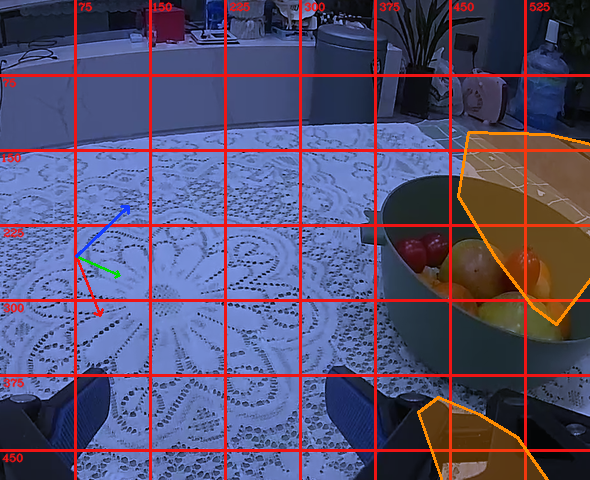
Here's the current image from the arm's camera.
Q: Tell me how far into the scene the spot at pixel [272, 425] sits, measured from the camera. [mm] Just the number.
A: 270
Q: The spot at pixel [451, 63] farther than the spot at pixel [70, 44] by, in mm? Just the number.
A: 731
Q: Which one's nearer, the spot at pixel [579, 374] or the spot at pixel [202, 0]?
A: spot at pixel [579, 374]
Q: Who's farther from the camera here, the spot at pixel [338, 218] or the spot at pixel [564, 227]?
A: spot at pixel [338, 218]
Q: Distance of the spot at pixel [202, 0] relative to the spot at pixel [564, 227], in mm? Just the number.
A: 1707
